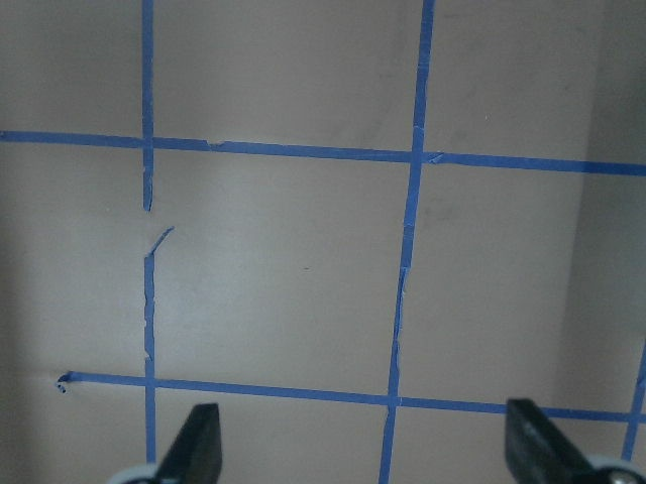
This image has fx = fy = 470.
What's the depth of the spot at pixel [73, 175] in this frame in m?
=> Approx. 0.440 metres
So how far away from us is the spot at pixel [346, 174] in this picture in m?
=> Approx. 0.429 metres
the camera and the spot at pixel [445, 33] more than 0.2 metres apart? Return a boolean.
=> True
In this picture, how far from the camera is the spot at pixel [523, 15] in m?
=> Approx. 0.396 metres
Can you tell how far the spot at pixel [97, 96] is from the camera in m?
=> Approx. 0.425 metres
Let me know the depth of the spot at pixel [503, 247]. Measure in m.
=> Approx. 0.435 metres
